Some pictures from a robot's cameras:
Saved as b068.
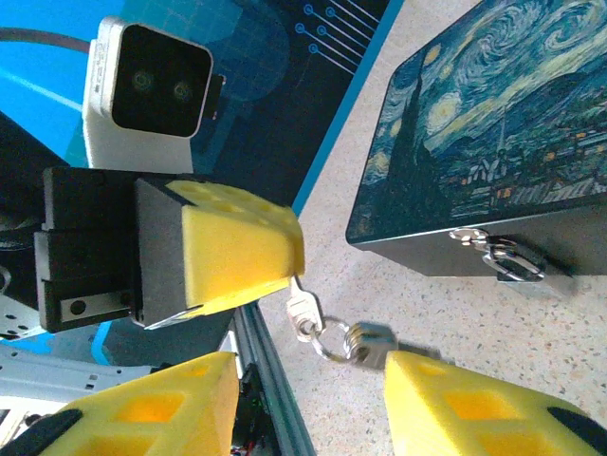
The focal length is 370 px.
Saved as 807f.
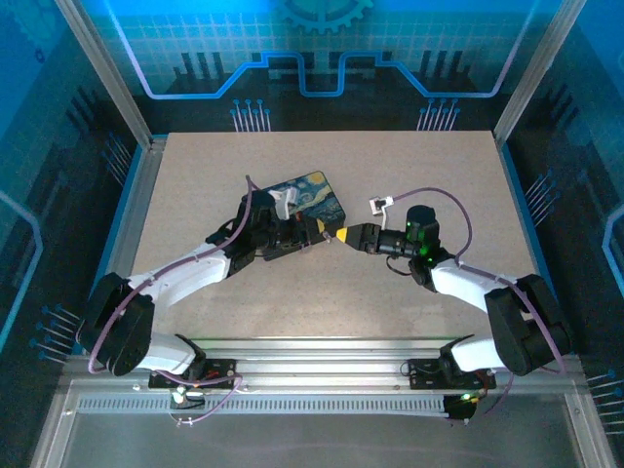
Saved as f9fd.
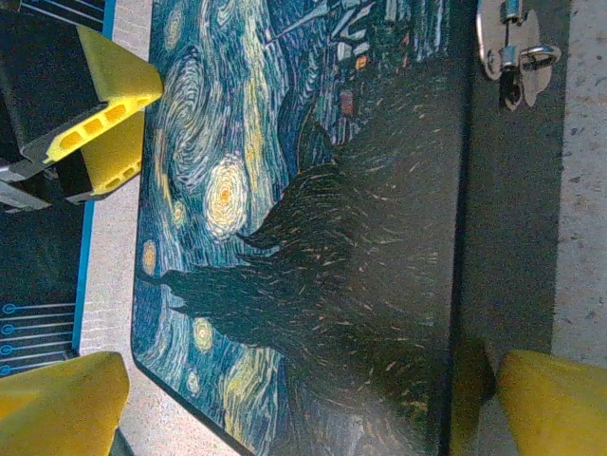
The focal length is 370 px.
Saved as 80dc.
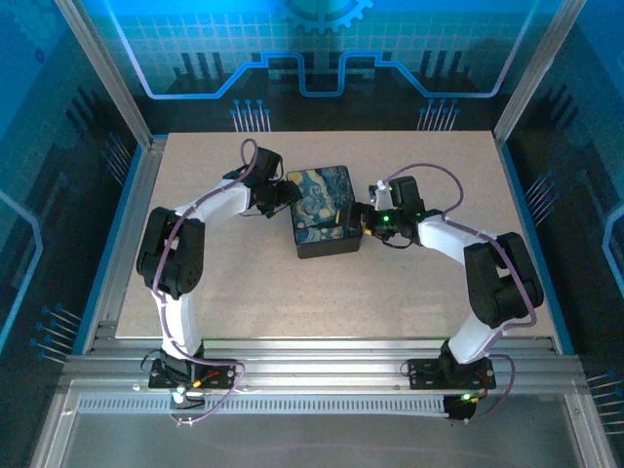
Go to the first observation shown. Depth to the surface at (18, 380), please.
0.388 metres
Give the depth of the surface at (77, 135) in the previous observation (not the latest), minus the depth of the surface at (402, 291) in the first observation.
-0.188 metres
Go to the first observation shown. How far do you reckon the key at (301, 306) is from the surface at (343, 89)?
0.695 metres
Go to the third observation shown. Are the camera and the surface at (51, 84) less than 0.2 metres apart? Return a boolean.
True
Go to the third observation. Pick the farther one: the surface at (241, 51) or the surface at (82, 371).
The surface at (241, 51)
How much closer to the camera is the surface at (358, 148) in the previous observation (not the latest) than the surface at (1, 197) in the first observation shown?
0.086 metres
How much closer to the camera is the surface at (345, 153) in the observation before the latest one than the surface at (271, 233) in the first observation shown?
0.025 metres
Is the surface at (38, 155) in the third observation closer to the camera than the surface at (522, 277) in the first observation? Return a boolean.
True
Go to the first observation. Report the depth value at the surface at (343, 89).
0.741 metres
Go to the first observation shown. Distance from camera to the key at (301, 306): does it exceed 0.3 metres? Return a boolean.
False
